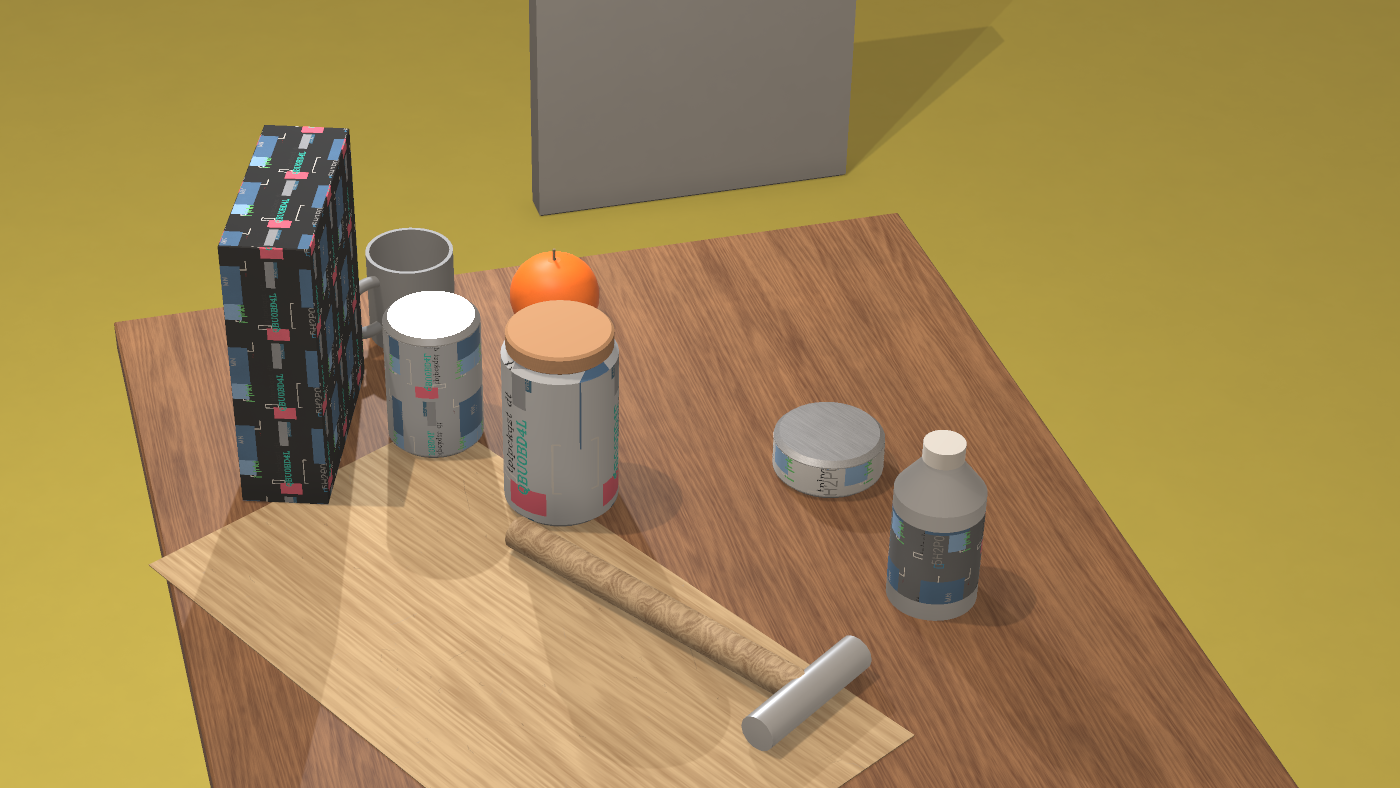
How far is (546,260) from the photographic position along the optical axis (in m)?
2.121

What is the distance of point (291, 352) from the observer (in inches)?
74.01

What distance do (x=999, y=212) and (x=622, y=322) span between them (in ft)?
4.987

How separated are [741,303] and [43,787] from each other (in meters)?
0.947

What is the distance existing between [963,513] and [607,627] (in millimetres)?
263

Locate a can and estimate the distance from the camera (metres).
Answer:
[433,373], 1.960 metres

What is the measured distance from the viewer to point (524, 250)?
11.466 feet

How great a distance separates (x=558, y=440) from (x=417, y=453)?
0.162m

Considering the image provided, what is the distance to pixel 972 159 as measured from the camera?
372.1 cm

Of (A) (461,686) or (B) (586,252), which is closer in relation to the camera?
(A) (461,686)

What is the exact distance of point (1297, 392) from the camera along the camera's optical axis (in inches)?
128.31

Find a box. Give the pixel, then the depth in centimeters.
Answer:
(293, 313), 186.0 centimeters

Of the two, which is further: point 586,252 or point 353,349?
point 586,252

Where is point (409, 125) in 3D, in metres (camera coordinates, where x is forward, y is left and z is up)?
(3.768, 0.418, 0.386)

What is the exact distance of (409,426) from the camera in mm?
1992

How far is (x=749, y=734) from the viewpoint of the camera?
1747 millimetres

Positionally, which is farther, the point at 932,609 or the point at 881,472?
the point at 881,472

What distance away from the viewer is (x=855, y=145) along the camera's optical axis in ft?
12.294

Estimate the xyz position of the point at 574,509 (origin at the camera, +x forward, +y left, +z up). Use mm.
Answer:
(1928, 92, -85)
